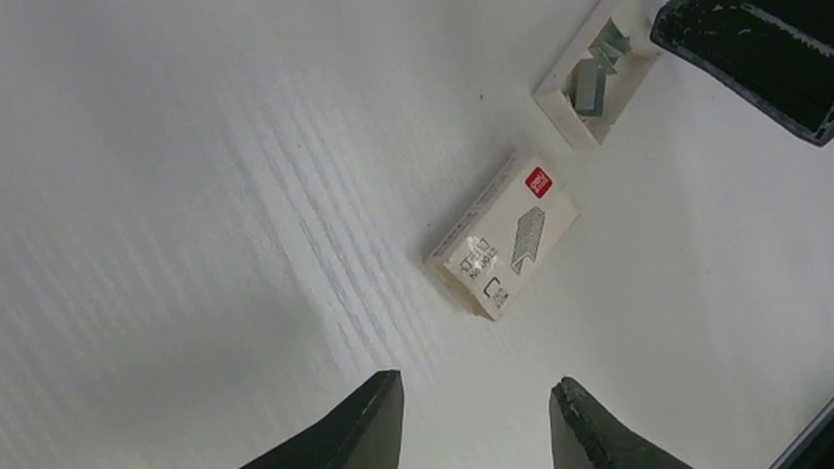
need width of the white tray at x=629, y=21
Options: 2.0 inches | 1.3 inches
1.3 inches
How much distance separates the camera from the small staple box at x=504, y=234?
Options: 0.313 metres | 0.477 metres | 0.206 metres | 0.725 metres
0.206 metres
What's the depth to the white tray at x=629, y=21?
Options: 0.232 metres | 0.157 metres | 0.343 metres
0.232 metres
